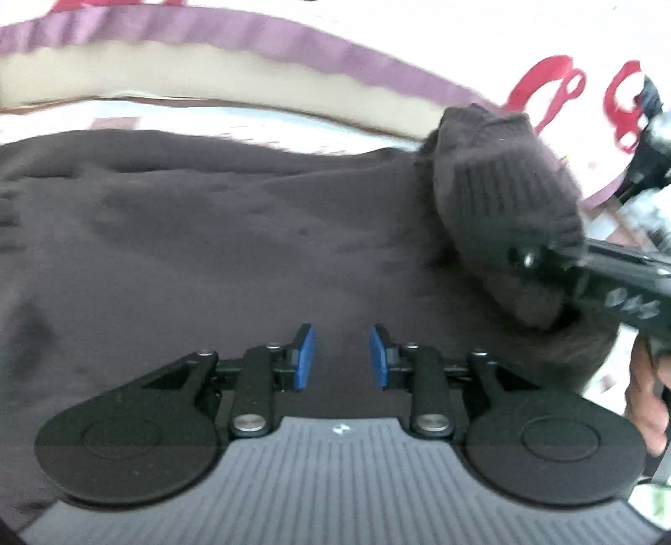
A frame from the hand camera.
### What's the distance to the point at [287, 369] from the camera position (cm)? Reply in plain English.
Close to 9.5 cm.

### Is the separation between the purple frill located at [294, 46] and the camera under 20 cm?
No

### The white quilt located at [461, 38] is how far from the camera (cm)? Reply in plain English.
Estimated at 31.8 cm.

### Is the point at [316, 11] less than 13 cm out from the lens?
No

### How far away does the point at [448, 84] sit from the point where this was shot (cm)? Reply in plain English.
It's about 38.3 cm away.

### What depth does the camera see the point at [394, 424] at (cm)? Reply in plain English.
Approximately 6.5 cm.

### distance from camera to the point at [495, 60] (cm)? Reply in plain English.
The point at [495, 60] sits about 34.7 cm away.

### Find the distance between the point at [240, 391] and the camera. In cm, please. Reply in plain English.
Approximately 7.6 cm.

